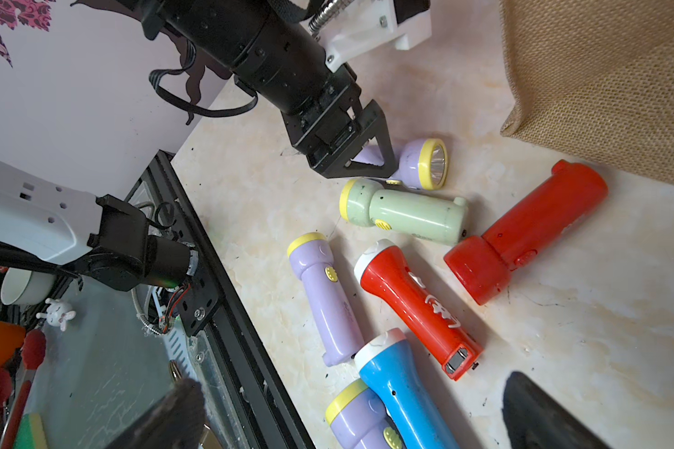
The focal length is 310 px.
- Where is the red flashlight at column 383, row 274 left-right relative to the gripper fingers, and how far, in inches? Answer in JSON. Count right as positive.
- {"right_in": 1.0}
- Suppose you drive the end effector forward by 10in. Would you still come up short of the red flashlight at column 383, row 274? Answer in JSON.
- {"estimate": false}
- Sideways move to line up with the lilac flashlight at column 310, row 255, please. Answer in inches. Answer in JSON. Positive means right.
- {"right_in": -1.8}
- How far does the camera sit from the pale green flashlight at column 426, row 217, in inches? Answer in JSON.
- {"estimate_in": 10.6}
